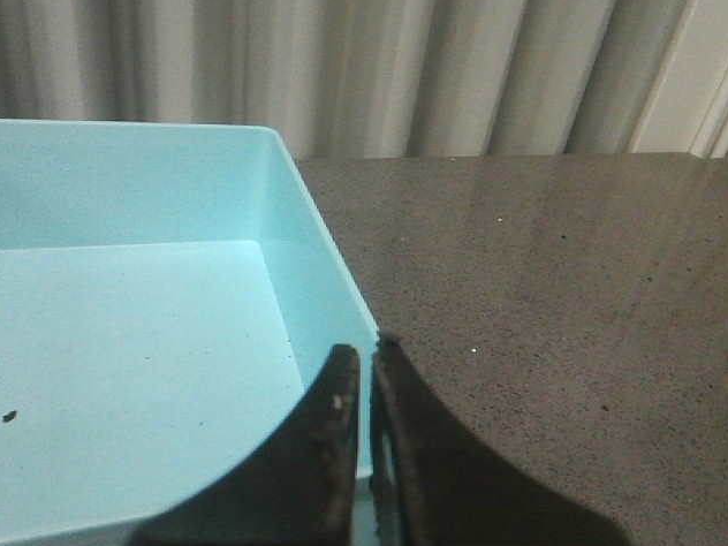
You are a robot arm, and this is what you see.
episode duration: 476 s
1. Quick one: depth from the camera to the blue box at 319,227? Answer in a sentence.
The depth of the blue box at 319,227 is 31.1 centimetres.
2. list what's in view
light blue bin, dark gripper fingers, brown speckled surface, pale panelled backdrop
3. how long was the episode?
476 s
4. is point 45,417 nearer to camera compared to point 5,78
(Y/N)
Y
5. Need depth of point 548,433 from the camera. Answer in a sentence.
Along the camera's viewing axis, point 548,433 is 36.9 centimetres out.
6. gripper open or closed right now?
looks closed or nearly closed
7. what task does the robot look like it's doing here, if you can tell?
unclear, maybe reaching into or over a bin
